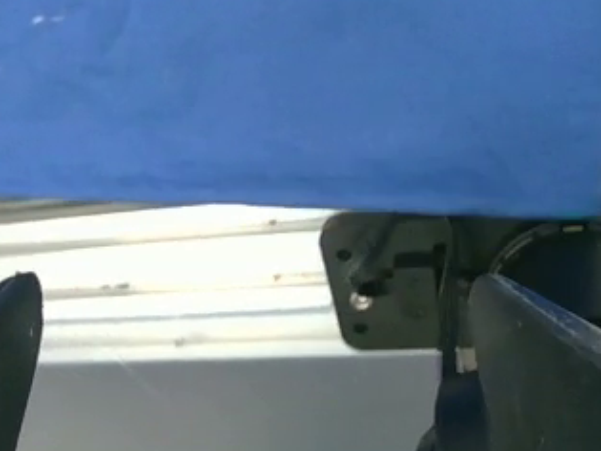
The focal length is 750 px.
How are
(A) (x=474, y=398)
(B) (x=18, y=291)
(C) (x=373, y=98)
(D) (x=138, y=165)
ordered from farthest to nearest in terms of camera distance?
(D) (x=138, y=165)
(C) (x=373, y=98)
(A) (x=474, y=398)
(B) (x=18, y=291)

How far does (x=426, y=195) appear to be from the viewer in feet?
0.983

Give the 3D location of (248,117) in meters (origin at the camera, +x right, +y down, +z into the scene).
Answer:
(-0.021, -0.043, 0.301)

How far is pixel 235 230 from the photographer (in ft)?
1.103

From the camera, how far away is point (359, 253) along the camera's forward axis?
0.324m

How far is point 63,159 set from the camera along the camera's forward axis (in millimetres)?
329

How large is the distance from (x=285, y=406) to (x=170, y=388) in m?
0.061

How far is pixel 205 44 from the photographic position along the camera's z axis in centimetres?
28.5

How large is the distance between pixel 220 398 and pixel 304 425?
46 mm

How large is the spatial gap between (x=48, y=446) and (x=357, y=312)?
0.745ft

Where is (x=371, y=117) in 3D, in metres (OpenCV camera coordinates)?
(0.027, -0.042, 0.292)

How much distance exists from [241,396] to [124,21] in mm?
199

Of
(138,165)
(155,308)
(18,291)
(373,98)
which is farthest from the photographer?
(155,308)

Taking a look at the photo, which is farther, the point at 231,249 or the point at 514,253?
the point at 231,249

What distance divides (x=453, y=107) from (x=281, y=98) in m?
0.066

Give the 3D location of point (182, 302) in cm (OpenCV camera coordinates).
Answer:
(-5.8, 3.7, 36.4)

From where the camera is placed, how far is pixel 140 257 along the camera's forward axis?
0.355 metres

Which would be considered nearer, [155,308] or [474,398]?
[474,398]

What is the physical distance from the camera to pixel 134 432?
1.387ft

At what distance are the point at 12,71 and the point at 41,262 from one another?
0.104 meters

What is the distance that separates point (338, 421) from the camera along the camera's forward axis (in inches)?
15.26

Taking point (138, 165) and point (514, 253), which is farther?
point (138, 165)

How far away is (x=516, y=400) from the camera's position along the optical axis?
124 millimetres
